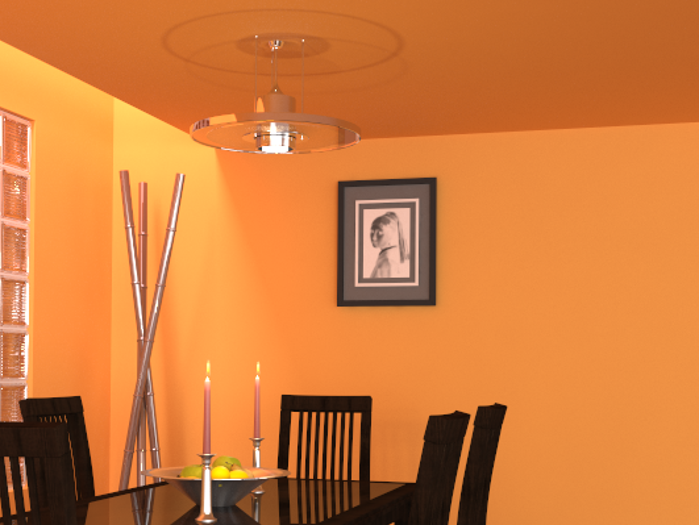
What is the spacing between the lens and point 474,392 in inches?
161

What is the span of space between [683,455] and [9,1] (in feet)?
8.41

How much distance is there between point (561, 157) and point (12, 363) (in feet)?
6.53

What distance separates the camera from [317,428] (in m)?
3.53

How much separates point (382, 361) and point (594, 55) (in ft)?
4.81

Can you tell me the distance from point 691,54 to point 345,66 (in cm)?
92

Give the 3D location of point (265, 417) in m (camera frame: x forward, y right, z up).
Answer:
(4.28, -0.31, -0.57)

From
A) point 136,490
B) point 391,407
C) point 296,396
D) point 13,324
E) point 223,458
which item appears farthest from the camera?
point 391,407

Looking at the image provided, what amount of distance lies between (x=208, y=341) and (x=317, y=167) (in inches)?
30.2

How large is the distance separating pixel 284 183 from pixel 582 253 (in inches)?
43.7

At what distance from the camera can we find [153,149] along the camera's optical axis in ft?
14.7

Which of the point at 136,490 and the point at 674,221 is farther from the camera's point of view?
the point at 674,221

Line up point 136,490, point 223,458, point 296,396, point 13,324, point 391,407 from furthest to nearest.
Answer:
point 391,407 > point 13,324 > point 296,396 > point 136,490 > point 223,458

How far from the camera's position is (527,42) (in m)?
3.03

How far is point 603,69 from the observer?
329 cm

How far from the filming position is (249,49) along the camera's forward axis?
3.09 m

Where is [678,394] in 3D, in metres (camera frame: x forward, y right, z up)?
(3.92, 1.10, -0.44)

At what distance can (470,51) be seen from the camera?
10.2ft

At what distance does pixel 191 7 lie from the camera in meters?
2.73

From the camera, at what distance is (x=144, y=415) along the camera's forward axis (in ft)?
13.5

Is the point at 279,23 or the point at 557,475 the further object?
the point at 557,475

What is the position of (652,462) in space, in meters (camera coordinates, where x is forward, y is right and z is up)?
(3.92, 1.02, -0.67)

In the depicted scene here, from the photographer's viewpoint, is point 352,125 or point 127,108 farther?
point 127,108
